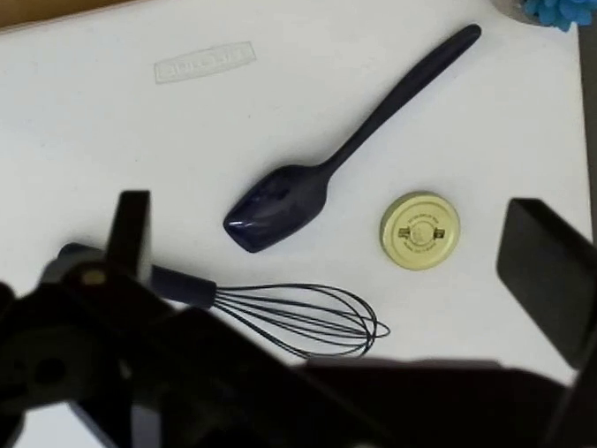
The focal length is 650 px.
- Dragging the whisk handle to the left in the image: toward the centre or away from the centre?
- away from the centre
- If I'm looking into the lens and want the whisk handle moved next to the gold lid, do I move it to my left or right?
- left
